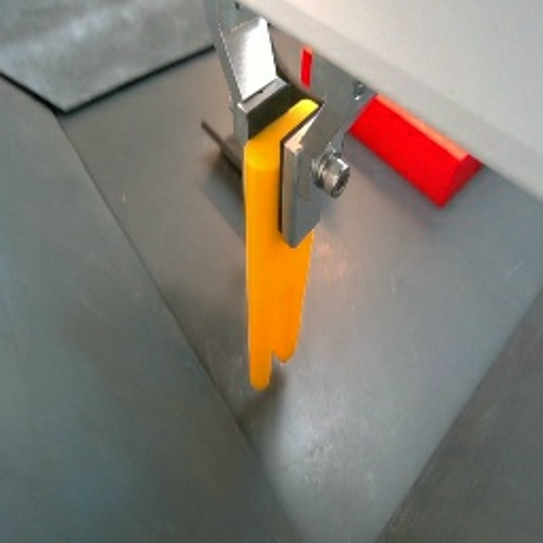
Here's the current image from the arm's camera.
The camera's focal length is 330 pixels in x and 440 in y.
For the surface at [164, 289] versus the surface at [221, 179], closer to the camera is the surface at [164, 289].
Relative to the camera, the surface at [308, 312] sits at a depth of 30 centimetres.
The direct distance between the surface at [221, 179] and the surface at [497, 268] works out to 30 centimetres.
distance from the surface at [100, 145] to the surface at [308, 312] is roughly 31 centimetres
The surface at [100, 145] is more remote from the camera than the surface at [298, 198] by 28 centimetres.
The depth at the surface at [497, 268] is 32 centimetres.
The estimated depth of the surface at [421, 134] from the camera is 35 centimetres.
